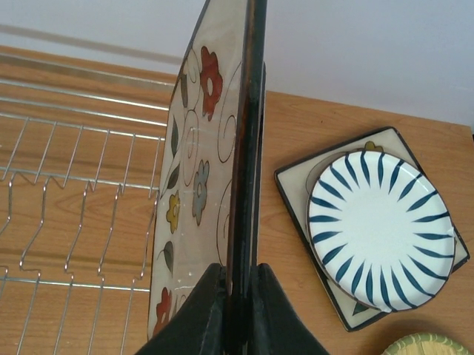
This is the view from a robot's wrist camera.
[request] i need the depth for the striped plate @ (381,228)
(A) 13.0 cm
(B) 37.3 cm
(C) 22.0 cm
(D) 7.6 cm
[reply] B
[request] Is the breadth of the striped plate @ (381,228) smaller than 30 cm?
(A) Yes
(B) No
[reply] A
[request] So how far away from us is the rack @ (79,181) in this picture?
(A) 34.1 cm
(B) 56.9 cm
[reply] A
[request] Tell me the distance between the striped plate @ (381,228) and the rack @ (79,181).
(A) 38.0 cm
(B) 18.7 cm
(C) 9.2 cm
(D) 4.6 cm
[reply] A
